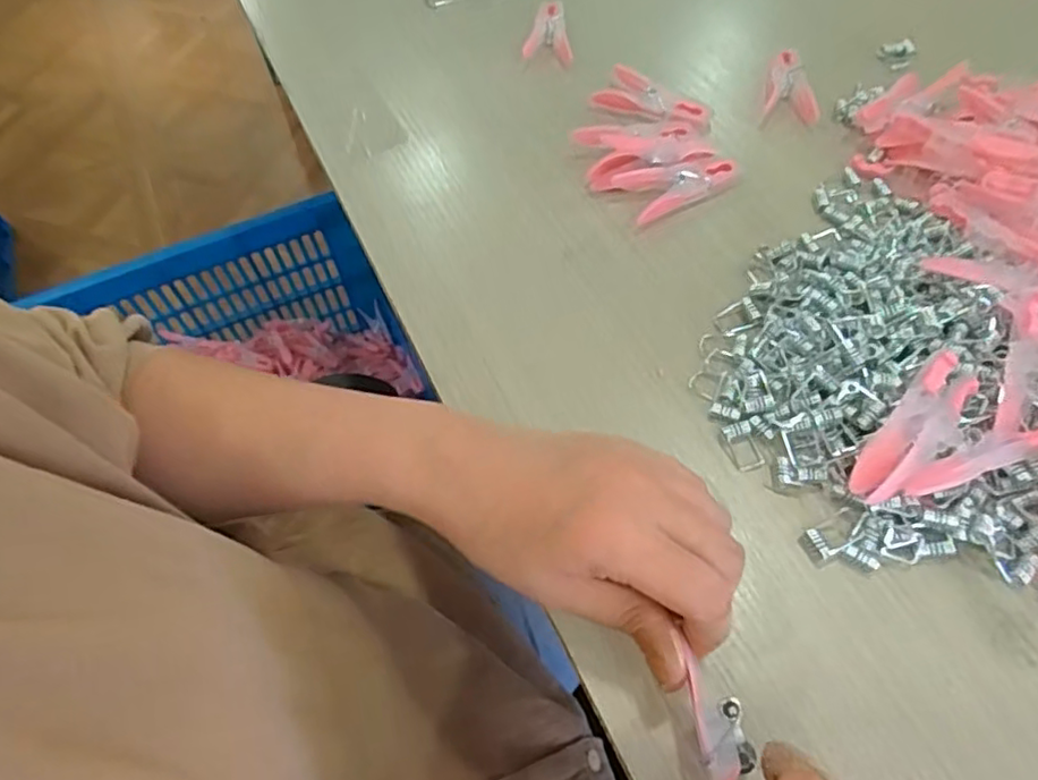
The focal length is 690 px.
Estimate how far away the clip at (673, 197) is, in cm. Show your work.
Opposite edges: (636, 218), (737, 171)
Physical size ~ 6.7 cm
Size in pixels = sqrt((737 - 636)**2 + (218 - 171)**2) = 111 px
Depth = focal length * physical size / size in pixels = 690 * 6.7 / 111 = 41.6 cm
